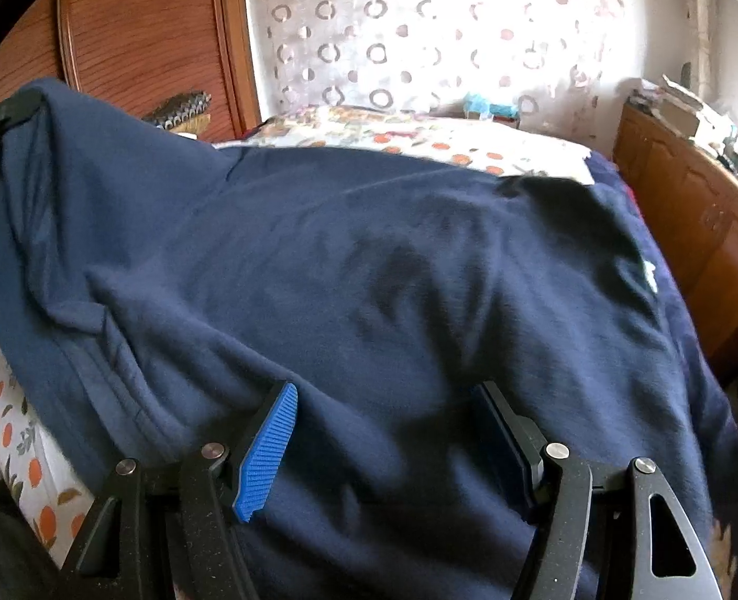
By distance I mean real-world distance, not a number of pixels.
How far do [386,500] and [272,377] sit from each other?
0.209 ft

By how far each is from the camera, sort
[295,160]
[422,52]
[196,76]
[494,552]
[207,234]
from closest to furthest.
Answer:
[494,552] < [207,234] < [295,160] < [196,76] < [422,52]

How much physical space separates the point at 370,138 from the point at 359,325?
1139 millimetres

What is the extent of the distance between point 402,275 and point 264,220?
0.105 m

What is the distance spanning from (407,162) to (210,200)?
0.158m

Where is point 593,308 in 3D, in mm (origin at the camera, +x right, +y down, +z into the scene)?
(113, 4, 136)

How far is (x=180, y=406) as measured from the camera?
11.8cm

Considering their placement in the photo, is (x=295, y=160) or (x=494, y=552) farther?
(x=295, y=160)

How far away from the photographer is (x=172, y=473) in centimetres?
6.7

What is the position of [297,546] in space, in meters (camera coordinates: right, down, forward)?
(-0.025, 0.081, 0.084)

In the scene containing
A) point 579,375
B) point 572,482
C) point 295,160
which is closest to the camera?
point 572,482

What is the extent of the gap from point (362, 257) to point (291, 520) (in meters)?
0.129

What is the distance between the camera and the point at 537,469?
64 millimetres

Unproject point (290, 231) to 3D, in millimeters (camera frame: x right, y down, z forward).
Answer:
(-48, -42, 193)

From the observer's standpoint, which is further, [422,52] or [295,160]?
[422,52]

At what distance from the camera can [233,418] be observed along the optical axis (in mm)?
116

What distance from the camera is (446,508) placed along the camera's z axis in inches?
3.53

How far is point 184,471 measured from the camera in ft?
0.208

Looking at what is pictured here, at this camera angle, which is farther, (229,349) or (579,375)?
(229,349)

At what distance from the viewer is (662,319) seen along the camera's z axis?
0.121 m

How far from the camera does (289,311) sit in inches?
6.07

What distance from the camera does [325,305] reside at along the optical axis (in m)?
0.154

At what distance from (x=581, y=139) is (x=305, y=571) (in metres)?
2.218
